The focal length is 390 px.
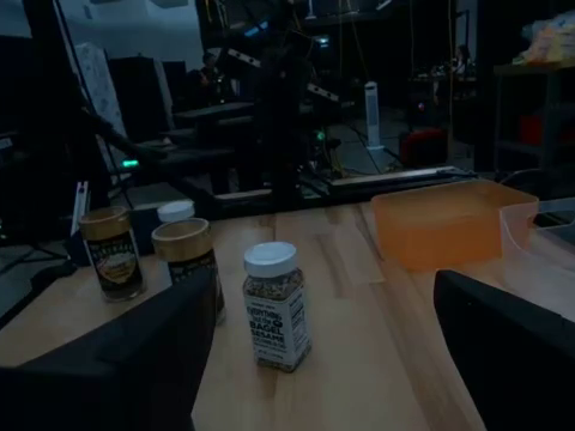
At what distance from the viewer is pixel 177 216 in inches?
19.07

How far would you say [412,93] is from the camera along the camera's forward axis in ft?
13.263

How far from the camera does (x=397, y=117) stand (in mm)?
4262

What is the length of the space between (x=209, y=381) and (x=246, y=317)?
97 mm

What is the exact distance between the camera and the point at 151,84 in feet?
15.024

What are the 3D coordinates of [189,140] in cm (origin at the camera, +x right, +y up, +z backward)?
(-32.0, 24.5, -129.0)

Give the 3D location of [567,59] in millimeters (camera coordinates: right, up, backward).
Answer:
(1817, 1017, -2479)

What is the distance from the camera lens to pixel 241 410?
12.32 inches

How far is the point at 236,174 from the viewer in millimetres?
1292

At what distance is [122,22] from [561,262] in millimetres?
5009

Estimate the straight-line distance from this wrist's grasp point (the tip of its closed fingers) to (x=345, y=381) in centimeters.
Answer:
25.2

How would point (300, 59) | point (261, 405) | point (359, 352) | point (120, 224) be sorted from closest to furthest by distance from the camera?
point (261, 405)
point (359, 352)
point (120, 224)
point (300, 59)

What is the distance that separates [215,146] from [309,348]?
3.095 feet

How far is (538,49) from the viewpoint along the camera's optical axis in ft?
8.893

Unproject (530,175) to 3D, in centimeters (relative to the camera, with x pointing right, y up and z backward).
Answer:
(41.7, 6.9, -65.8)

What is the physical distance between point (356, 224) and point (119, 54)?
4722 millimetres

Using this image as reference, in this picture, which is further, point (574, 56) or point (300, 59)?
point (574, 56)

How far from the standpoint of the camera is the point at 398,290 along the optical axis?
44.8cm

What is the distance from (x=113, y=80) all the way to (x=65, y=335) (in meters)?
4.794

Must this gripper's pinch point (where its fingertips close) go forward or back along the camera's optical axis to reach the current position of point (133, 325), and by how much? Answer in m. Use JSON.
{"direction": "back", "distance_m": 0.036}

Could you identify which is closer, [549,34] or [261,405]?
[261,405]

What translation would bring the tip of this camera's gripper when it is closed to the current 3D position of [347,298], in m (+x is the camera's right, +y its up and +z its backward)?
(0.056, -0.076, -0.337)

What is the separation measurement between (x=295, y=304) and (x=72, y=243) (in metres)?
0.469

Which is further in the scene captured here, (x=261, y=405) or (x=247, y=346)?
(x=247, y=346)

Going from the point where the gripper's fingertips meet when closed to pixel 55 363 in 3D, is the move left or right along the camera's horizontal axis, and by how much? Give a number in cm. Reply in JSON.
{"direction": "left", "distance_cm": 4.8}

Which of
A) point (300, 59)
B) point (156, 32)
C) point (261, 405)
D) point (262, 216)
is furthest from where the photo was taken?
point (156, 32)

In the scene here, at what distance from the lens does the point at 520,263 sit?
46.4 centimetres
